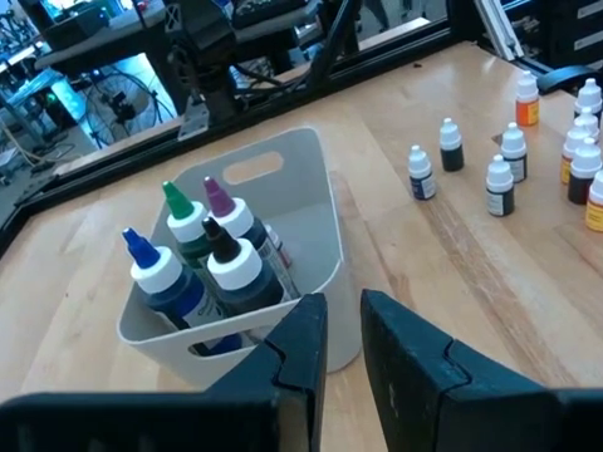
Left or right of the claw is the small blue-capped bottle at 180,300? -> Confirmed: left.
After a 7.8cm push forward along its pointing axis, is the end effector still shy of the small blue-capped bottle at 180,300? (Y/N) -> Y
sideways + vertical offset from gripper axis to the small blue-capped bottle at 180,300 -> Move 8.3cm to the left and 6.6cm down.
